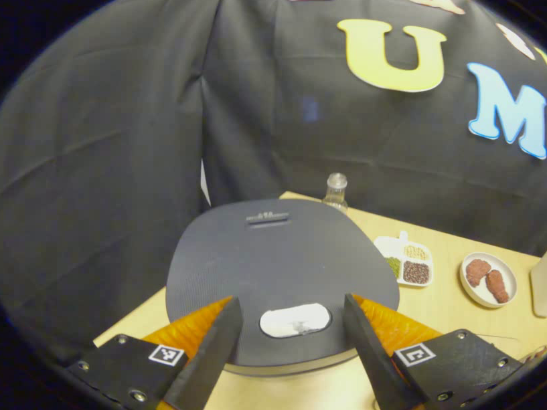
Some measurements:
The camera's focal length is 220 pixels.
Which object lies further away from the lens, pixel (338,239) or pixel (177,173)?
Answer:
pixel (177,173)
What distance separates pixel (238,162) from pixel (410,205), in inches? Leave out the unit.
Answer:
26.1
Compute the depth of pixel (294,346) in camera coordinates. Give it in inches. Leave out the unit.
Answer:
4.9
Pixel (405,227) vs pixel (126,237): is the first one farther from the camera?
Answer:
No.
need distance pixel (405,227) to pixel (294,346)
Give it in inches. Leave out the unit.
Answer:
22.8
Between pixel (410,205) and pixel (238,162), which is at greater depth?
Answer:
pixel (238,162)
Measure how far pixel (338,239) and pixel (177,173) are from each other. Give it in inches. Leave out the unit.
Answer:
27.4
